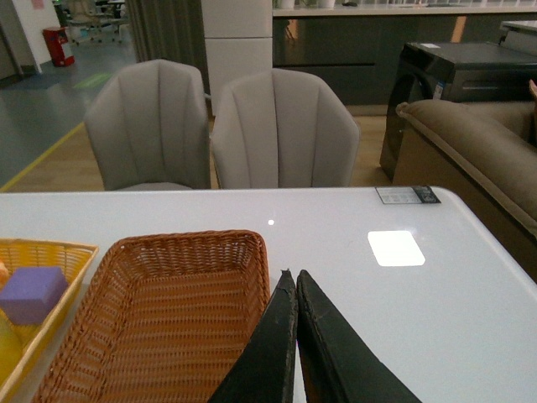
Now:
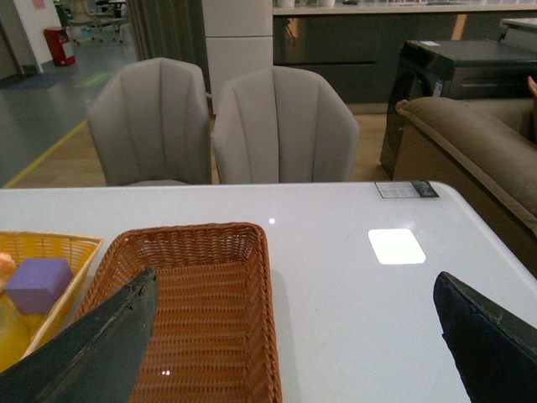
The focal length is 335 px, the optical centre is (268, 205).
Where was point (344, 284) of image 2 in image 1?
[344, 293]
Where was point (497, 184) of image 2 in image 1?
[498, 188]
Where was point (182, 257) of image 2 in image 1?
[179, 265]
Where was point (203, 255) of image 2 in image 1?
[201, 263]
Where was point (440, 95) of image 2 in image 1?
[441, 97]
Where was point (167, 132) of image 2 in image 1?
[165, 134]
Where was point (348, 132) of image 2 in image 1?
[348, 135]
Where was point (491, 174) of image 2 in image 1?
[492, 178]
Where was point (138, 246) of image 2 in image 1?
[135, 254]
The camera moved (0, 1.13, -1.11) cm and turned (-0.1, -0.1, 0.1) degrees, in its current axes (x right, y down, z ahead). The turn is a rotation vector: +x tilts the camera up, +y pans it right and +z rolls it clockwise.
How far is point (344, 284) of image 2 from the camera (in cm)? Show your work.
Same point in image 1: (344, 293)
Lens distortion: small
Without the rotation = (344, 293) rotated by (0.1, 0.1, -0.1) degrees = (345, 292)
Disparity in y = 292 - 284 = 8 px, too small to triangulate
Depth: about 55.8 cm
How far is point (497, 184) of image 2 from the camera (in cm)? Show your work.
Same point in image 1: (498, 188)
Lens distortion: small
Without the rotation = (498, 188) rotated by (0.1, 0.1, -0.1) degrees = (499, 187)
Disparity in y = 187 - 184 = 3 px, too small to triangulate
Depth: about 104.8 cm
